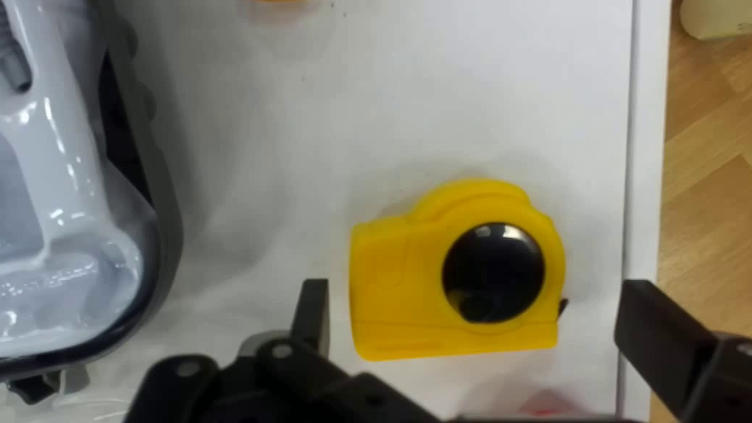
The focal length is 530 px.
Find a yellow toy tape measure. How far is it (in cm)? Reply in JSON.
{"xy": [455, 263], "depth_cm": 14.9}
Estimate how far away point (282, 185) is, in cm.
18.4
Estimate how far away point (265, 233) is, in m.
0.187
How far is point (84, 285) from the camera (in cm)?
15.0
